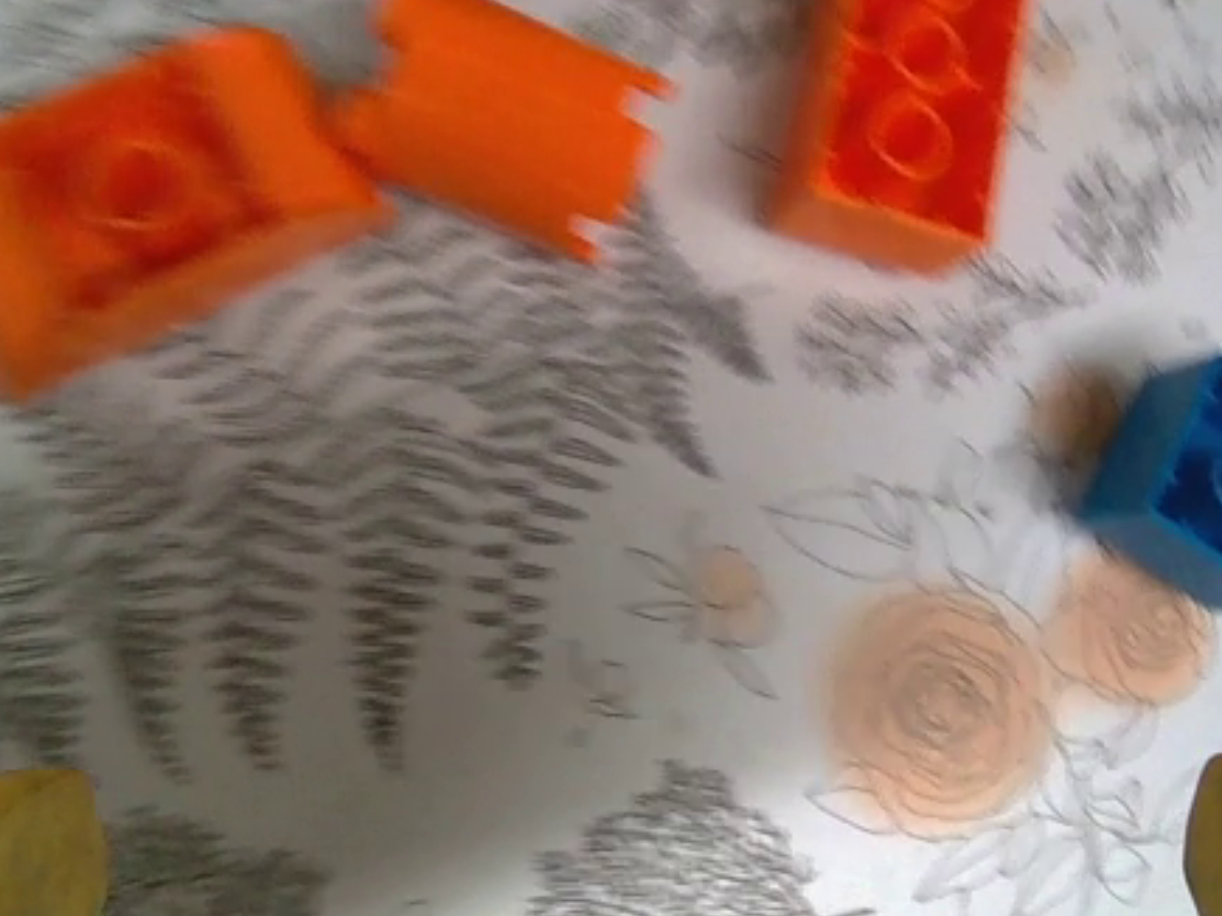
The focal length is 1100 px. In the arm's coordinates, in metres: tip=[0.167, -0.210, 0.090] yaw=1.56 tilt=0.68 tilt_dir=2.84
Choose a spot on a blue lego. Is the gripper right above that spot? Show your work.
Blue lego: at (1220, 481)
Going straight down, the gripper lands at: (526, 734)
Error right in the picture ≈ 0.110 m
Error up in the picture ≈ 0.037 m
Picture right, in the arm's axes = (cos(yaw), sin(yaw)) = (cos(1.56), sin(1.56)) = (0.011, 1.000)
Picture up, in the arm's axes = (-sin(yaw), cos(yaw)) = (-1.000, 0.011)
Move = error right × picture right + error up × picture up = 0.110 × (0.011, 1.000) + 0.037 × (-1.000, 0.011) = (-0.036, 0.110) m
Goal = tip + move = (0.167, -0.210) + (-0.036, 0.110) = (0.131, -0.100) m
Distance to move = √((-0.036)² + 0.110²) = 0.116 m
Lined up (within 0.02 m)? 0.116 ≥ 0.02, so no
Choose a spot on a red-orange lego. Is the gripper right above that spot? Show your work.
Red-orange lego: at (116, 206)
Going straight down, the gripper lands at: (526, 734)
Error right in the picture ≈ -0.060 m
Error up in the picture ≈ 0.073 m
Picture right, in the arm's axes = (cos(yaw), sin(yaw)) = (cos(1.56), sin(1.56)) = (0.011, 1.000)
Picture up, in the arm's axes = (-sin(yaw), cos(yaw)) = (-1.000, 0.011)
Move = error right × picture right + error up × picture up = -0.060 × (0.011, 1.000) + 0.073 × (-1.000, 0.011) = (-0.074, -0.059) m
Goal = tip + move = (0.167, -0.210) + (-0.074, -0.059) = (0.093, -0.269) m
Distance to move = √((-0.074)² + (-0.059)²) = 0.095 m
Lined up (within 0.02 m)? 0.095 ≥ 0.02, so no
